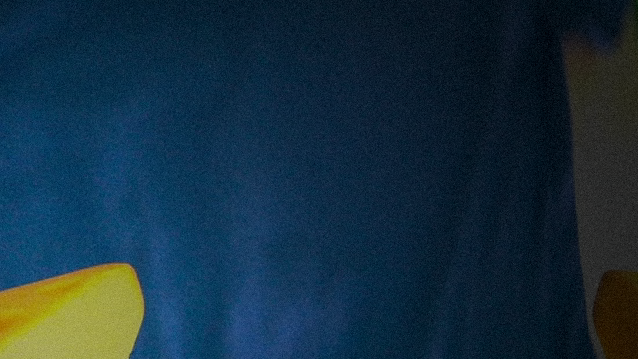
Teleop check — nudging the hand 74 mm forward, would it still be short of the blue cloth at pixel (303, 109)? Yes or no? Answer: Yes
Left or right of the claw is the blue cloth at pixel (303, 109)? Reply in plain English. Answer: For alignment with the blue cloth at pixel (303, 109), the direction of travel is left.
